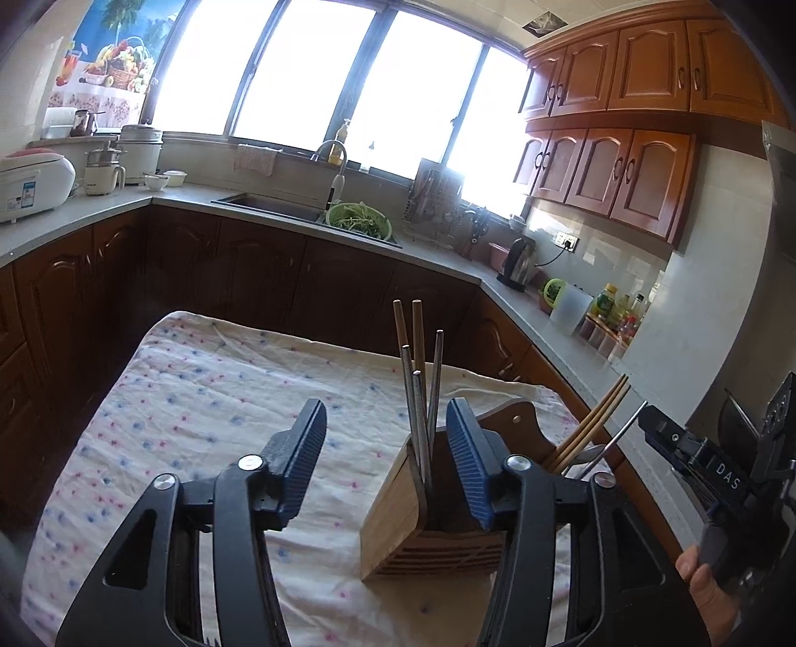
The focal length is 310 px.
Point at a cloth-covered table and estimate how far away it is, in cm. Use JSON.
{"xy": [209, 398], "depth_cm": 32.4}
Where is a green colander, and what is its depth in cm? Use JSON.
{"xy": [355, 219], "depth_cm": 131.6}
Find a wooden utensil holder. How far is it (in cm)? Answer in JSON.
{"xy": [398, 517], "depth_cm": 17.4}
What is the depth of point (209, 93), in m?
1.246
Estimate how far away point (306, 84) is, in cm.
134.4
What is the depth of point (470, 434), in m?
0.092
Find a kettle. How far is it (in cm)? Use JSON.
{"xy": [517, 264], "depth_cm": 125.8}
